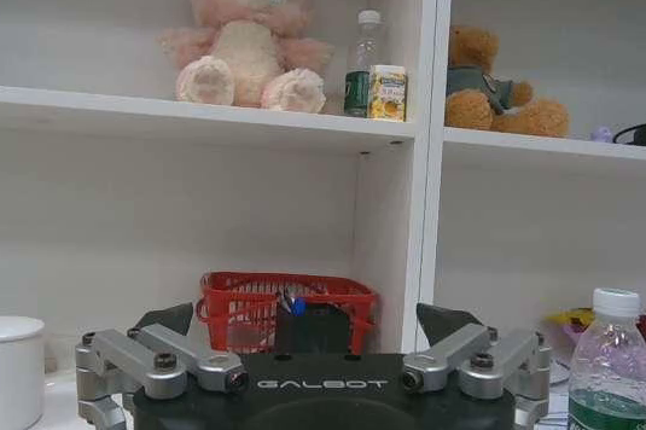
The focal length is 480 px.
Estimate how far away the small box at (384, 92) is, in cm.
61.9
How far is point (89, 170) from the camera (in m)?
0.764
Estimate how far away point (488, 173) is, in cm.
86.3
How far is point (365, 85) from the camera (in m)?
0.672
